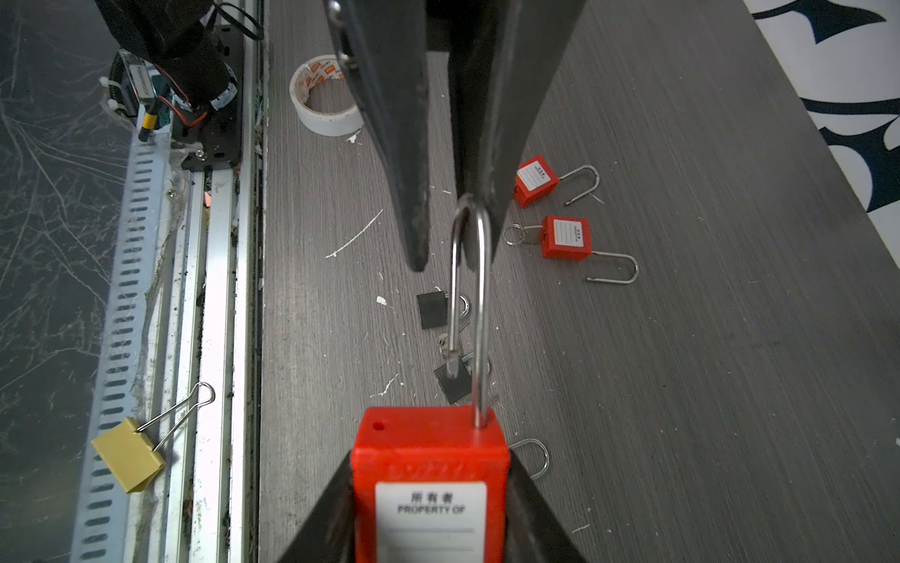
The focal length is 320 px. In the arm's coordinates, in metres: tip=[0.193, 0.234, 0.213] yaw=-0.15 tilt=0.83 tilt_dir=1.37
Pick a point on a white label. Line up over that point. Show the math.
White label: pixel (429, 517)
Spot straight below the gripper: (426, 464)
Offset right in the image ≈ 0.000 m
Offset up in the image ≈ -0.009 m
Image right, in the arm's axes = (cos(yaw), sin(yaw)) = (cos(-0.15), sin(-0.15)) = (0.989, -0.149)
Image up, in the arm's axes = (-sin(yaw), cos(yaw)) = (0.149, 0.989)
Move = offset right · image right + offset up · image up = 0.000 · (0.989, -0.149) + (-0.009) · (0.149, 0.989) = (-0.001, -0.009) m
Target = tip + move = (0.193, 0.234) + (-0.001, -0.009) = (0.192, 0.225) m
Length of the move = √((-0.001)² + (-0.009)²) = 0.009 m
Lined up already (within 0.02 m)? 0.009 < 0.02, so yes
